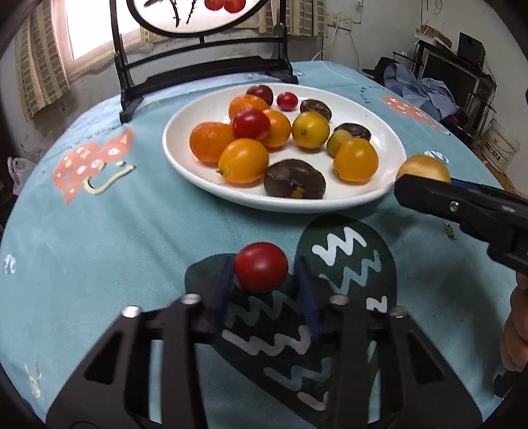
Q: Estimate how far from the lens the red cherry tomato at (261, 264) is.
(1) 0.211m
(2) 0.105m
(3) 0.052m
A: 2
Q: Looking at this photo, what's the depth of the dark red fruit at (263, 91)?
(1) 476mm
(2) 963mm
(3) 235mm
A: 3
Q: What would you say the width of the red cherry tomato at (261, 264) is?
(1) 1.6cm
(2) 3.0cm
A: 2
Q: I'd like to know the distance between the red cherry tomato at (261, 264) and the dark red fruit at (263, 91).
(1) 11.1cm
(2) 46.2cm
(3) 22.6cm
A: 3
